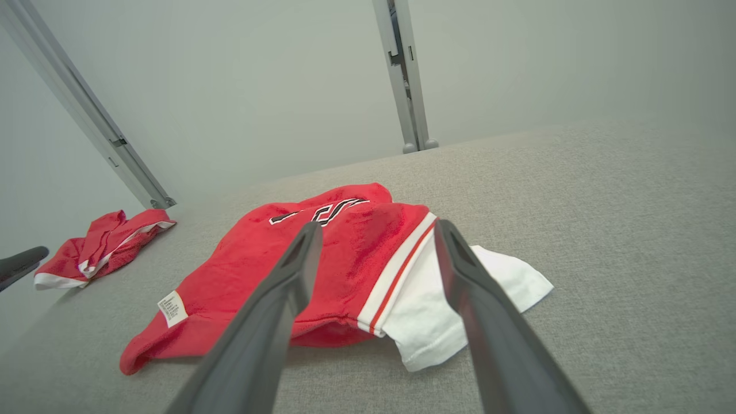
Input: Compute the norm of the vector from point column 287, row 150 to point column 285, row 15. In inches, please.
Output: My estimate is 15.4 in.
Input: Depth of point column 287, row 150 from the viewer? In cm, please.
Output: The camera is 96.2 cm from point column 287, row 150.
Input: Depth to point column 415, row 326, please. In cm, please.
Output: Maybe 19.7 cm.
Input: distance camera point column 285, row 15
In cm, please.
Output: 73.3 cm.
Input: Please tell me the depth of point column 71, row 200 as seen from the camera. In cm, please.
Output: The depth is 78.5 cm.
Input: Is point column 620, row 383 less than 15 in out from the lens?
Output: Yep.
